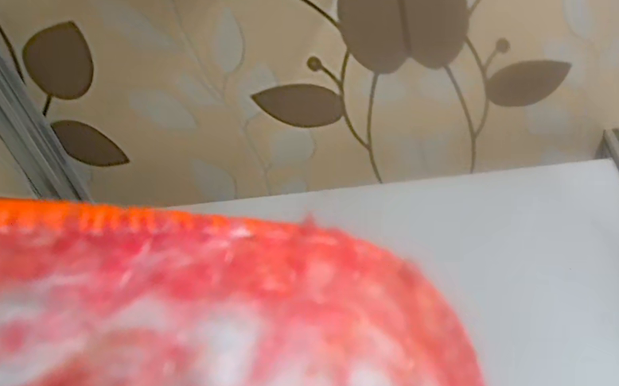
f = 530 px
Prompt: Tell me: pixel (521, 194) or pixel (130, 195), which is nearer the camera?
Response: pixel (521, 194)

Prompt: From the camera, how far is pixel (543, 338)?
Response: about 43.5 centimetres

Prompt: What depth would a depth sensor at the camera report for pixel (227, 48)?
Response: about 70.3 centimetres

Prompt: Depth of pixel (164, 81) from the viewer?
Response: about 74.1 centimetres

Prompt: Need depth of pixel (537, 129) from the camera.
Response: about 67.6 centimetres

Prompt: Quick one: depth of pixel (54, 85)?
Response: about 77.2 centimetres

Prompt: how far between pixel (54, 85) and pixel (164, 81)
Response: about 12.6 centimetres

